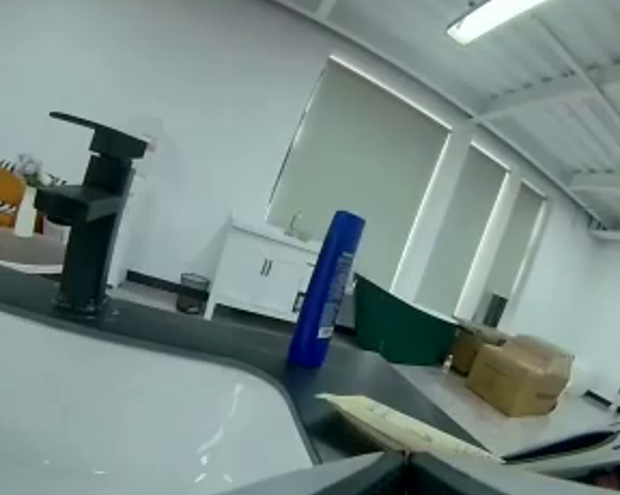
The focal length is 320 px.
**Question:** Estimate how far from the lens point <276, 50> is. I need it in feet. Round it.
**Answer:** 9

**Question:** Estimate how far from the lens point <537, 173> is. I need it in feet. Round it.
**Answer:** 12

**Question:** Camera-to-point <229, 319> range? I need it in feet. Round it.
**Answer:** 9

